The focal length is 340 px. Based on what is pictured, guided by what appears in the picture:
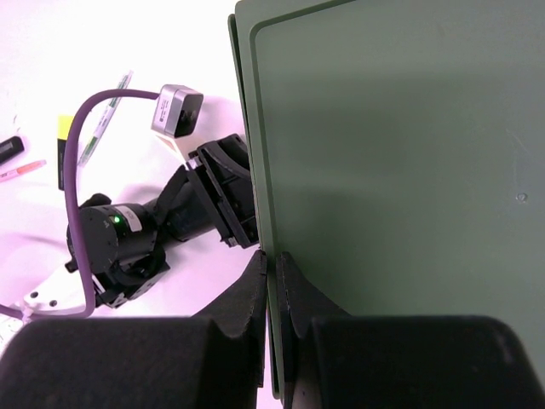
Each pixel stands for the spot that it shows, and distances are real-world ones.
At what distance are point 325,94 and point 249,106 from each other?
31 millimetres

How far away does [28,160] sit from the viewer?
50.0cm

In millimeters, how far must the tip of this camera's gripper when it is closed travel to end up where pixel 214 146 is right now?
175

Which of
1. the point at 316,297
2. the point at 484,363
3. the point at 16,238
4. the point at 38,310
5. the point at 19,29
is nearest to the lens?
the point at 484,363

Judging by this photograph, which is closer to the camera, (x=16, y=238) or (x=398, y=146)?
(x=398, y=146)

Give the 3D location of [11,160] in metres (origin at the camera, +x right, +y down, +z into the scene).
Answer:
(-0.412, -0.074, 0.511)

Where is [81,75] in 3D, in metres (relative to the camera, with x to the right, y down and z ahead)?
(-0.266, -0.180, 0.447)

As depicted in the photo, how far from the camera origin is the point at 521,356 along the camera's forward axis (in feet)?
0.106

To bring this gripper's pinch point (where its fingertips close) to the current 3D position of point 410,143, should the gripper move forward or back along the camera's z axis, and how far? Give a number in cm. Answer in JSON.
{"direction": "back", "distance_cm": 2.0}

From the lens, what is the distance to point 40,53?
1.529 ft

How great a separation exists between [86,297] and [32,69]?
14.13 inches

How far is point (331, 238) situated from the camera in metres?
0.141

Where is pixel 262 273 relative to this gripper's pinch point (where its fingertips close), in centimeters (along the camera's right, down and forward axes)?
(-0.3, 0.0, -3.6)

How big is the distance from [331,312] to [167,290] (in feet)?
1.332

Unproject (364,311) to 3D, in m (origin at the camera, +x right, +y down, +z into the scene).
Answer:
(0.037, 0.044, 0.143)

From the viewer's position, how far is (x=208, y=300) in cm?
42.5

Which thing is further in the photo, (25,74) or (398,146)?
(25,74)

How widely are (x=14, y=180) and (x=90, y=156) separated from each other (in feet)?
0.535

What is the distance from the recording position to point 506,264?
0.422 ft

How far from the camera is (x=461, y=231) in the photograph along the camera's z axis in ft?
0.428

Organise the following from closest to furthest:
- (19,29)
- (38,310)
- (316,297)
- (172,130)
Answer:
(316,297) → (172,130) → (38,310) → (19,29)

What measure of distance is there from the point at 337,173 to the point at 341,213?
0.65 inches

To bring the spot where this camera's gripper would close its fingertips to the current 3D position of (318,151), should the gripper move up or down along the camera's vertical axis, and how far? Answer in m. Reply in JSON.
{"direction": "up", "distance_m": 0.045}

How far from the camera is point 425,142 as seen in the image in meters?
0.128

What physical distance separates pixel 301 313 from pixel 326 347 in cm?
4.8

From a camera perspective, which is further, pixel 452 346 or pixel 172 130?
pixel 172 130

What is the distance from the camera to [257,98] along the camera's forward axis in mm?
138
